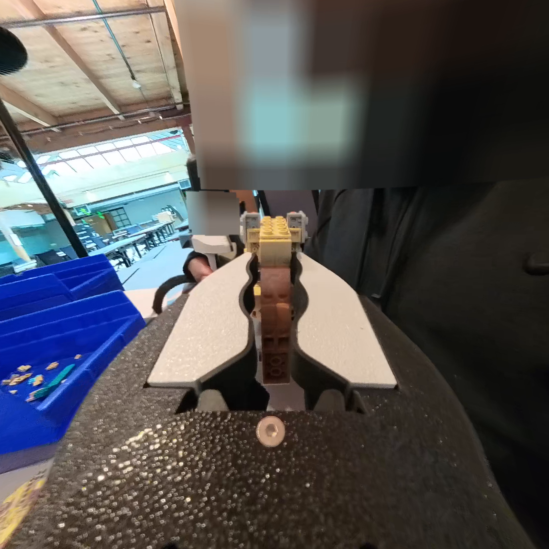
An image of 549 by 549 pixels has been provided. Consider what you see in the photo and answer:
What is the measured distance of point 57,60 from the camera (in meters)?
3.185

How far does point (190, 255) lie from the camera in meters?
0.228

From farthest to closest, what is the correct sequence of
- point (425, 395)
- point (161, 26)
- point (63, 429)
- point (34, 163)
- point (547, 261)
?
point (161, 26), point (34, 163), point (63, 429), point (547, 261), point (425, 395)

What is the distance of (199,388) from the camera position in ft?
0.202

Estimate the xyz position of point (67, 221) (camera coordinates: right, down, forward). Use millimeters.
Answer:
(-1134, -289, 1262)

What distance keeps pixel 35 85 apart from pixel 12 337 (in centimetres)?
535.0

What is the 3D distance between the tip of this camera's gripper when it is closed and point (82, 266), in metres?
0.842

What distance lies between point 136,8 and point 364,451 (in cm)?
449.6

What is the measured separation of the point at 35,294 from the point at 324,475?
75.8 centimetres

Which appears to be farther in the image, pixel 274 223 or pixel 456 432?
pixel 274 223

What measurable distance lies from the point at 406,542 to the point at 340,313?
0.184ft

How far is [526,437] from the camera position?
0.446ft

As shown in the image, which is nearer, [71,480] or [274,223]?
[71,480]

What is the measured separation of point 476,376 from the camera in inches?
5.88

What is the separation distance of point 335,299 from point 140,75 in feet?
18.726

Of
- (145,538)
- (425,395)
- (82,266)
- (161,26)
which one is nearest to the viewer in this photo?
(145,538)

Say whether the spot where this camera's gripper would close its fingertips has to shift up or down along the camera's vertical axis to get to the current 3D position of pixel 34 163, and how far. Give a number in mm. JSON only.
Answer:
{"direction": "up", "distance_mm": 543}

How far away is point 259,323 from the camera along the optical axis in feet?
0.563

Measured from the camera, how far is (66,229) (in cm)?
125.8

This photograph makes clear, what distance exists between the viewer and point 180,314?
0.275 ft

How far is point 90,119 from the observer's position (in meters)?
4.347

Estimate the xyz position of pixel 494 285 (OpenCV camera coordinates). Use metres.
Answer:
(0.134, 0.007, 0.140)

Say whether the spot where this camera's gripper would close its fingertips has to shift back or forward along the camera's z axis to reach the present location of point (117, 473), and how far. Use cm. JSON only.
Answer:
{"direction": "back", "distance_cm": 10.0}

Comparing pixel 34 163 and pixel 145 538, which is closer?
pixel 145 538

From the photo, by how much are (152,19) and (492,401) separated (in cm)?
452.2

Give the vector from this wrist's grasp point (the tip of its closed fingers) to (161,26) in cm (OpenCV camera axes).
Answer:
(-144.4, -314.6, 279.2)

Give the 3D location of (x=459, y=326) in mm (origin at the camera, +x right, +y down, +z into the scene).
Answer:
(124, 35, 155)
